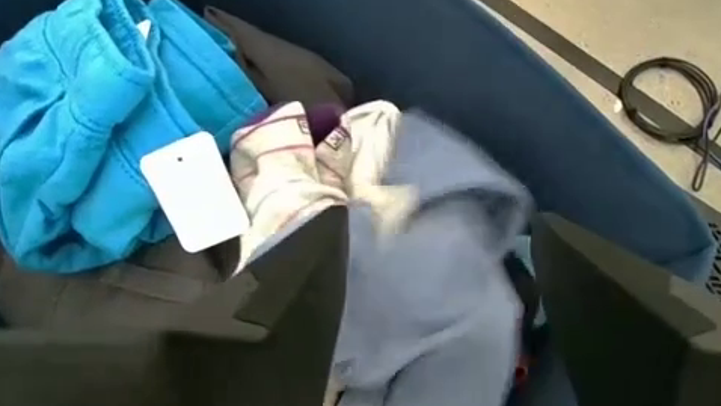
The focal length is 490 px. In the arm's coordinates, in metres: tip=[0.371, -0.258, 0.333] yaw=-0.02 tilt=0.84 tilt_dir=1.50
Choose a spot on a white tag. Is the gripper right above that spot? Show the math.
White tag: pixel (186, 171)
Where the gripper would land: (410, 307)
Gap right in the image ≈ -0.100 m
Gap up in the image ≈ 0.057 m
Image right, in the arm's axes = (cos(yaw), sin(yaw)) = (cos(-0.02), sin(-0.02)) = (1.000, -0.020)
Image up, in the arm's axes = (-sin(yaw), cos(yaw)) = (0.020, 1.000)
Move = gap right × image right + gap up × image up = -0.100 × (1.000, -0.020) + 0.057 × (0.020, 1.000) = (-0.099, 0.059) m
Target = tip + move = (0.371, -0.258) + (-0.099, 0.059) = (0.272, -0.199) m
Distance to move = √((-0.099)² + 0.059²) = 0.115 m
Lined up (within 0.02 m)? 0.115 ≥ 0.02, so no
